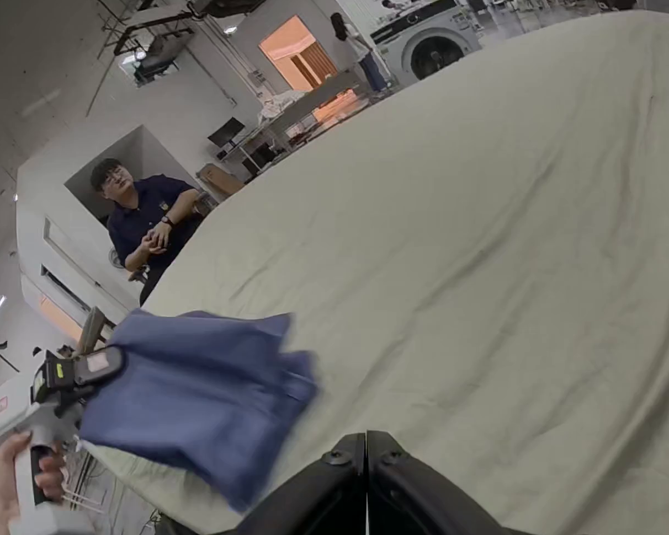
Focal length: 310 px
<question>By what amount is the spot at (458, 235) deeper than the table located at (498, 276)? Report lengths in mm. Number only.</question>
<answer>56</answer>
